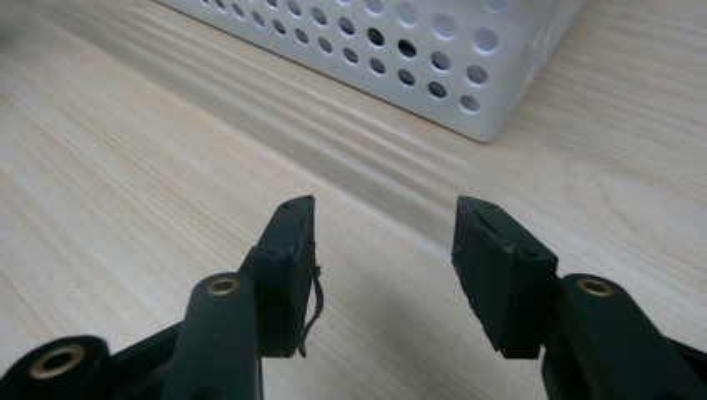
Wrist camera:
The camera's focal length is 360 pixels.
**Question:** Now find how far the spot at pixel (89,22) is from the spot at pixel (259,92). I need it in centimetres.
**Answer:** That's roughly 15.0 centimetres.

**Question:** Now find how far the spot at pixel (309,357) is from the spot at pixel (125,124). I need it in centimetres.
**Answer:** That's roughly 15.7 centimetres.

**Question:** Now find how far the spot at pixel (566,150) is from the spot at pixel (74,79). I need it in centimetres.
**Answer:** That's roughly 27.1 centimetres.

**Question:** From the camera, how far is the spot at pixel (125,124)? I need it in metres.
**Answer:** I'd estimate 0.192 metres.

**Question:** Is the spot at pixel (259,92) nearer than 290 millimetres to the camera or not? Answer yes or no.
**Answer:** yes

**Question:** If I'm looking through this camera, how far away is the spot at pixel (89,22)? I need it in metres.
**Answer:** About 0.243 metres.

